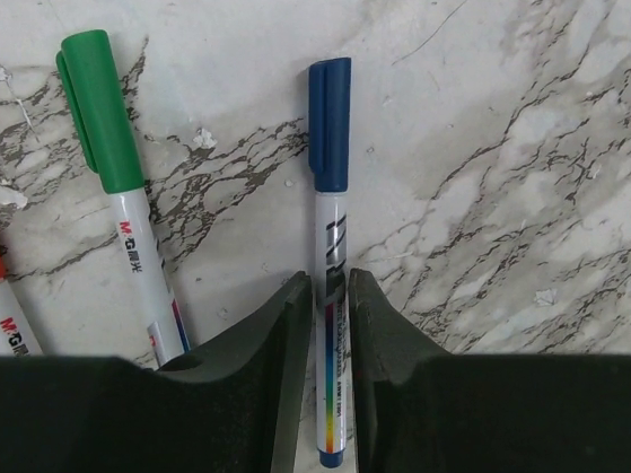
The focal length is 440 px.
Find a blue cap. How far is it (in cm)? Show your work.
Location: (330, 77)
Endpoints: (327, 192), (330, 60)
Span in pixels = √((330 - 327)² + (192 - 60)²) = 132 px
Actual span ≈ 3.9 cm
Depth = focal length × actual span / span in pixels = 440 × 3.9 / 132 = 13.0 cm
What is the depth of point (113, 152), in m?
0.119
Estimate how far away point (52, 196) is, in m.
0.125
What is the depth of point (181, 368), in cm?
7.0
